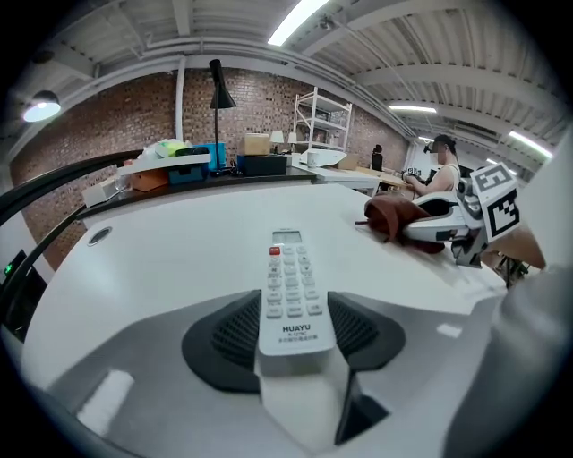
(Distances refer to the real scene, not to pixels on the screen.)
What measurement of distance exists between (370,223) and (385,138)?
584.9 centimetres

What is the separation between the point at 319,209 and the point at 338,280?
18.2 centimetres

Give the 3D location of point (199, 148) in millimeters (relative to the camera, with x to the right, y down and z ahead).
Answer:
(-369, -323, 444)

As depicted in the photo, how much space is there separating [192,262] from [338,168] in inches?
43.34

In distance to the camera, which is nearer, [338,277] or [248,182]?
[338,277]

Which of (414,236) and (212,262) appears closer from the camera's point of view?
(212,262)

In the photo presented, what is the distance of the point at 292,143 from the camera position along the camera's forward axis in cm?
213.5

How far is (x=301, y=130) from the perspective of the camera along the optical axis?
8.280ft

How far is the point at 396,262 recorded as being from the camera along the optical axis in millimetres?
153

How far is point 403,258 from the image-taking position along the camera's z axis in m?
0.160

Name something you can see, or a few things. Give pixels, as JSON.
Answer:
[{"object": "worktop", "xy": [162, 260]}, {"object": "remote", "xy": [288, 273]}]

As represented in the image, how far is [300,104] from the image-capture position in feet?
7.188

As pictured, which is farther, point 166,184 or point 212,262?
point 166,184

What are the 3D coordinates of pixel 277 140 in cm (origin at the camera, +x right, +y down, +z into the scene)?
(-17.4, -130.3, 183.5)

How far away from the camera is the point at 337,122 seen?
104.71 inches

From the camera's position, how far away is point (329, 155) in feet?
2.997

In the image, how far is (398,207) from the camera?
177 mm

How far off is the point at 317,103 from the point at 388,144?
3.839 metres
